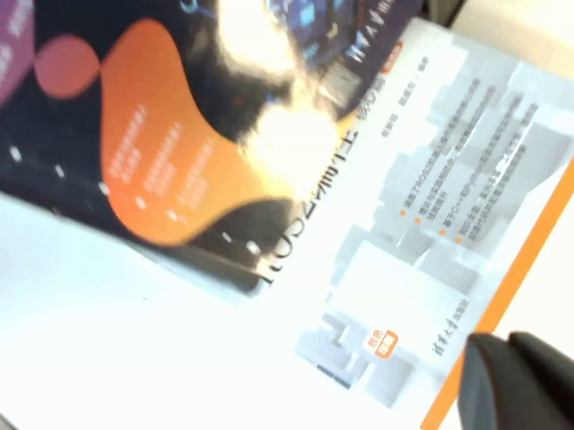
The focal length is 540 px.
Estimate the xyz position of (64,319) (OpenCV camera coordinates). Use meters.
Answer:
(-0.157, 0.066, 0.390)

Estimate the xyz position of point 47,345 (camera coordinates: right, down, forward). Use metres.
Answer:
(-0.169, 0.084, 0.391)

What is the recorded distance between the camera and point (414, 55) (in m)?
0.303

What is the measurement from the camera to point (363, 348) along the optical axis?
292 millimetres

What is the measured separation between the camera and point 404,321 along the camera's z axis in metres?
0.287

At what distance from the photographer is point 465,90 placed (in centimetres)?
29.2

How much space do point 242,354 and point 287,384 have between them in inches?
1.37

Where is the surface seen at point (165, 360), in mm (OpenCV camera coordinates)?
(-80, 90, 366)

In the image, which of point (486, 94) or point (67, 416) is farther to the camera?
point (67, 416)

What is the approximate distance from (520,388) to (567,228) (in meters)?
0.256

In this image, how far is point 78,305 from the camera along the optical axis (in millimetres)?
389

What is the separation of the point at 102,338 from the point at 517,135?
29.3cm

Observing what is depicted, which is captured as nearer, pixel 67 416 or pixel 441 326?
pixel 441 326

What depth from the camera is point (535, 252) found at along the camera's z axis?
27.4 cm

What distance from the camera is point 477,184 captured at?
285 millimetres

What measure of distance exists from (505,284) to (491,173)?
5.7 centimetres

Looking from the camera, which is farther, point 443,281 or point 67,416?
point 67,416

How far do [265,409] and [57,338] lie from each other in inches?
6.30

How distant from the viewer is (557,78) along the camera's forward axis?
280mm

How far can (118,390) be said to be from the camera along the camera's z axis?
372 millimetres

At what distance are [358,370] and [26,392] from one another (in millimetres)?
247
